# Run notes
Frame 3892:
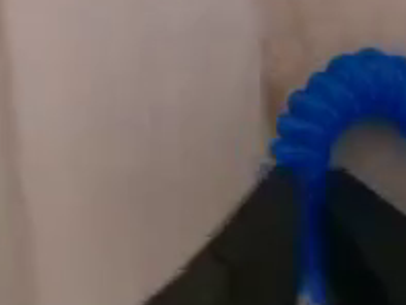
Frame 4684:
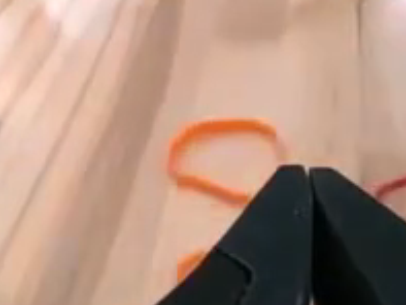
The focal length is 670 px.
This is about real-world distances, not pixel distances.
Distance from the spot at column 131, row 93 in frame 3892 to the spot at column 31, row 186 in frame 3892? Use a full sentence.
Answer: The vector from the spot at column 31, row 186 in frame 3892 to the spot at column 131, row 93 in frame 3892 has a length of 0.025 metres.
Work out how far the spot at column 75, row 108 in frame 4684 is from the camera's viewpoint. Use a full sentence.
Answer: The spot at column 75, row 108 in frame 4684 lies at roughly 0.388 metres from the camera.
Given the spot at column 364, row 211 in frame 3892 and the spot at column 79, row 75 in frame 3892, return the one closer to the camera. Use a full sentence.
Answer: In the depth comparison of the spot at column 364, row 211 in frame 3892 and the spot at column 79, row 75 in frame 3892, the closer one is the spot at column 364, row 211 in frame 3892.
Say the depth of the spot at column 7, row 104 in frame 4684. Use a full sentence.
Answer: Relative to the camera, the spot at column 7, row 104 in frame 4684 sits at a depth of 0.401 metres.
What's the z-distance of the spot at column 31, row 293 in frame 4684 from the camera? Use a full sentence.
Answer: The scene depth at the spot at column 31, row 293 in frame 4684 is 0.295 metres.
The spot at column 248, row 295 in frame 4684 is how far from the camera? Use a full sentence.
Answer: The range from the camera to the spot at column 248, row 295 in frame 4684 is 0.066 metres.
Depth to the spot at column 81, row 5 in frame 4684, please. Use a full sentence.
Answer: Looking through the camera, the spot at column 81, row 5 in frame 4684 is about 0.478 metres away.
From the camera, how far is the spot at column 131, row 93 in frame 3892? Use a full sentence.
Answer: The image puts the spot at column 131, row 93 in frame 3892 at a depth of 0.121 metres.
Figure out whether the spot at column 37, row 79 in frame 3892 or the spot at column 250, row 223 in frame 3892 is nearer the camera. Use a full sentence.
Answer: Between the spot at column 250, row 223 in frame 3892 and the spot at column 37, row 79 in frame 3892, the one that comes first in depth is the spot at column 250, row 223 in frame 3892.
